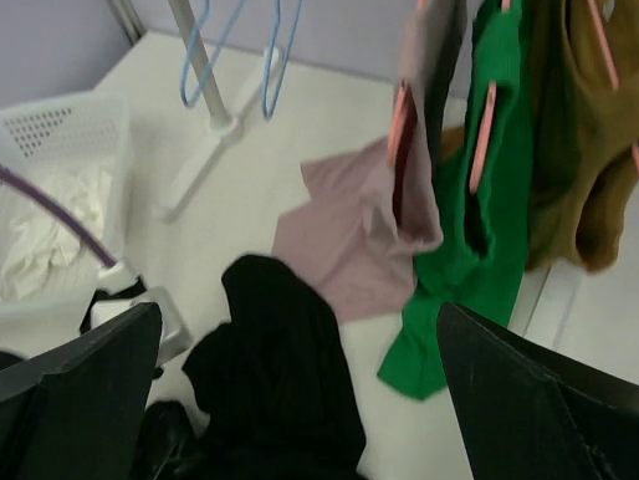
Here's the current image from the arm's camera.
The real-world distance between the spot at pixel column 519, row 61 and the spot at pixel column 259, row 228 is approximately 44.0 cm.
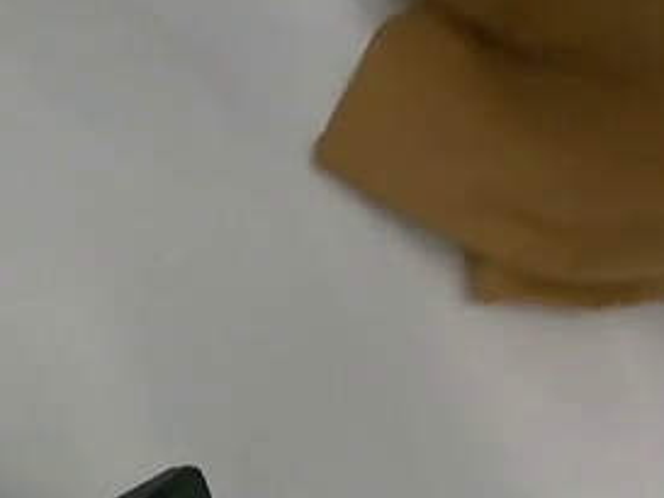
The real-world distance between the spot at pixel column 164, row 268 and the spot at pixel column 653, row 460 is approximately 30.7 cm.
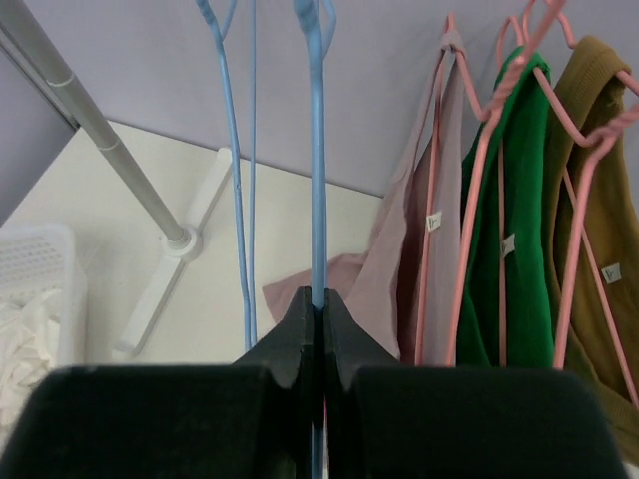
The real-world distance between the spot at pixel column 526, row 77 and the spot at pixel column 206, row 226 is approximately 50.5 cm.
